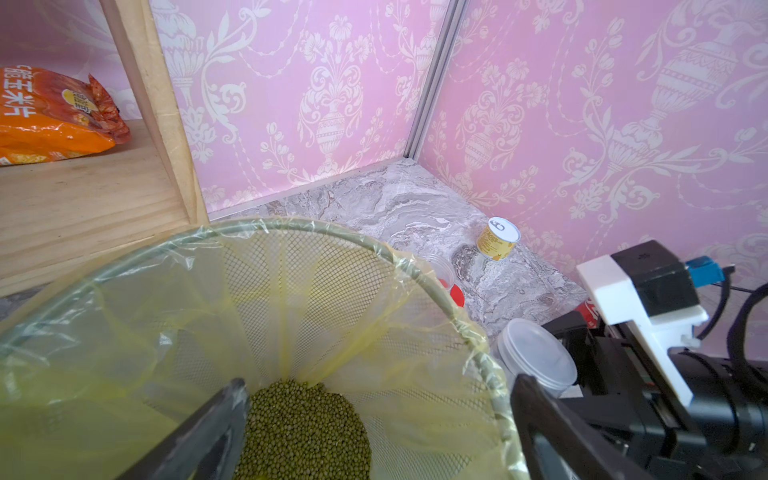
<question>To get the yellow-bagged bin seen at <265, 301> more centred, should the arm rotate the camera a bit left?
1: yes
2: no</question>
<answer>1</answer>
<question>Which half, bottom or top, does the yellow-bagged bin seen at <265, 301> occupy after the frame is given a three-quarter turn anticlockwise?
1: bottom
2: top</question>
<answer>2</answer>
